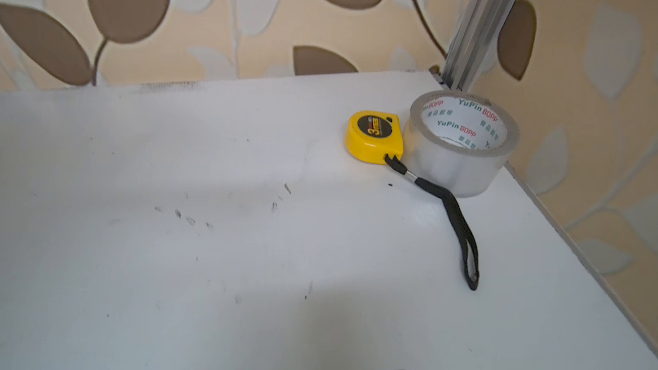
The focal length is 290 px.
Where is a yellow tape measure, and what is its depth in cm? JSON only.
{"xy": [374, 133], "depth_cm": 28.1}
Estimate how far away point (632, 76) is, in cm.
21.8
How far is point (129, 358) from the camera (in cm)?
18.1
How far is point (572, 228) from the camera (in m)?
0.272
